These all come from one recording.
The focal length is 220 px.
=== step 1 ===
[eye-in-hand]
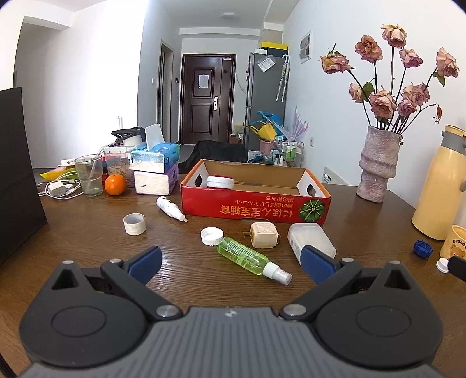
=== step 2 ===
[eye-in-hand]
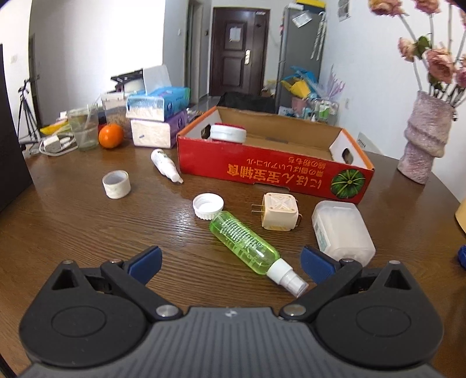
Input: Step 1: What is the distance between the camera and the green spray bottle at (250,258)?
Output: It's roughly 12.8 inches from the lens.
